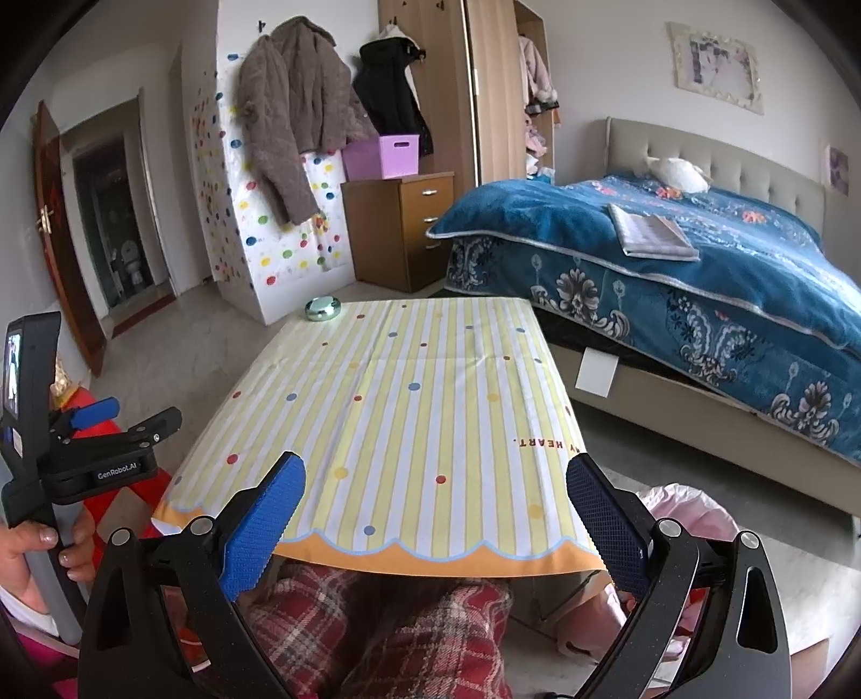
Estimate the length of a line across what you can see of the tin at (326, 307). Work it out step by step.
Physical size ≈ 6.8 cm
Endpoints: (304, 311), (341, 306)
Size in pixels = √((341 − 304)² + (311 − 306)²) = 37 px
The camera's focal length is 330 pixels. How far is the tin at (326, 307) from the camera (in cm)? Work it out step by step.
Depth = focal length × physical size ÷ size in pixels = 330 × 6.8 ÷ 37 = 60.6 cm
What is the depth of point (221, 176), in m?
1.111
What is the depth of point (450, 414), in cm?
36.3
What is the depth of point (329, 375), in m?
0.436
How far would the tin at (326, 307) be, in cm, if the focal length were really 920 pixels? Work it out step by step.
Depth = focal length × physical size ÷ size in pixels = 920 × 6.8 ÷ 37 = 169.1 cm
